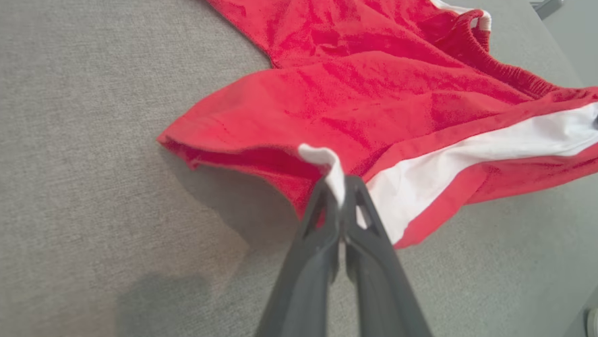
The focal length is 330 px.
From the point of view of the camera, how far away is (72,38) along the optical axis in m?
0.203

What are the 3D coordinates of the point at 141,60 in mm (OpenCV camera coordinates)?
(-96, -66, 212)

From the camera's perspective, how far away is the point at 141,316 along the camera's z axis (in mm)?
169

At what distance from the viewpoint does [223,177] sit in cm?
20.3

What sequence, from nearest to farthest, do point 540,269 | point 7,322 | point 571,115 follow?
point 7,322, point 571,115, point 540,269

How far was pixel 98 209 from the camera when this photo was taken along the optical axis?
0.177 m

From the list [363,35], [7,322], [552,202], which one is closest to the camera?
[7,322]

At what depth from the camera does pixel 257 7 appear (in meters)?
0.249

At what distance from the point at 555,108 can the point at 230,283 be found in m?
0.226

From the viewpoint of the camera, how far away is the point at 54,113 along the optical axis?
18.4 centimetres

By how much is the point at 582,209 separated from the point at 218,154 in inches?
17.18

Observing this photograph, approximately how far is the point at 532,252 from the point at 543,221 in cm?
4.6

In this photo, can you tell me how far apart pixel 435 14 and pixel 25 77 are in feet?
0.991

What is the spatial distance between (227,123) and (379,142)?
9.6cm

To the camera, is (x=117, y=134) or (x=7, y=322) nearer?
(x=7, y=322)

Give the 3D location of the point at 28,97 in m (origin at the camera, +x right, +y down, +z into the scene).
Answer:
(-0.138, -0.037, 0.183)

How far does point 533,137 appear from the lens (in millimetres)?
192

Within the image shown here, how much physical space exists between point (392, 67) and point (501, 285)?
0.680 ft

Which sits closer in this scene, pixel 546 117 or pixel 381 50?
pixel 546 117

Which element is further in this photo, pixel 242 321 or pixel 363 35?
pixel 363 35

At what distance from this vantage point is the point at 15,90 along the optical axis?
0.182m

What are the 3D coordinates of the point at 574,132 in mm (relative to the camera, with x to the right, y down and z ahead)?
(175, -22, 187)

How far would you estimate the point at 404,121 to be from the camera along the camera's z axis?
0.220 metres
